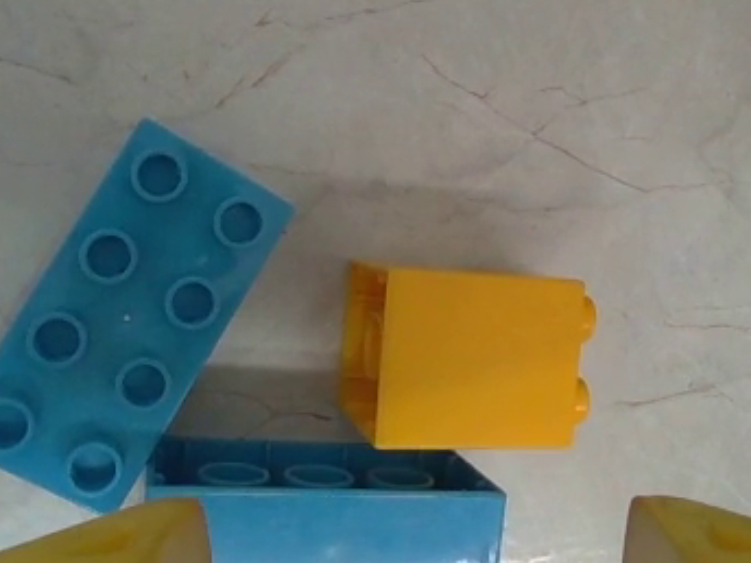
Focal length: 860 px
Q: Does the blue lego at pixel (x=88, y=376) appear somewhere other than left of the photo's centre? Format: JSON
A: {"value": "no"}
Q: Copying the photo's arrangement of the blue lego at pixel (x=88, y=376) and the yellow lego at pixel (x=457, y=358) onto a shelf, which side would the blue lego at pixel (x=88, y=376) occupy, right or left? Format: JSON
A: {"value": "left"}
